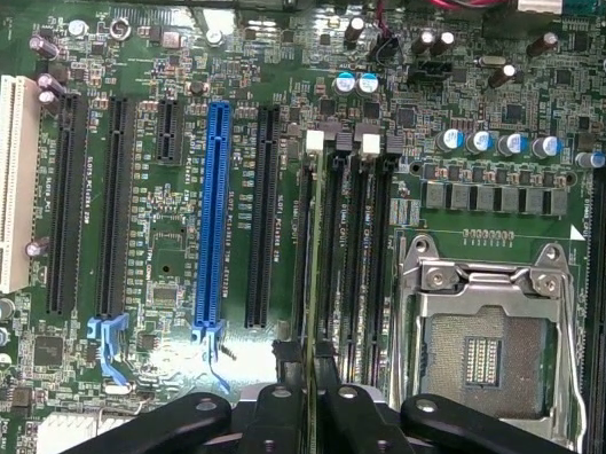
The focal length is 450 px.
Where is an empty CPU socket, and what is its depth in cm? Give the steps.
Position in the image: (485, 349)
Edge pixels: (416, 327), (567, 338)
Apparent size = √((567 - 416)² + (338 - 327)²) = 151 px
True size ≈ 6.4 cm
Distance = focal length × true size / apparent size = 450 × 6.4 / 151 = 19.1 cm
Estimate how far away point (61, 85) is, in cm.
18.9
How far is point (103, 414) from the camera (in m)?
0.187
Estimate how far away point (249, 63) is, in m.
0.191
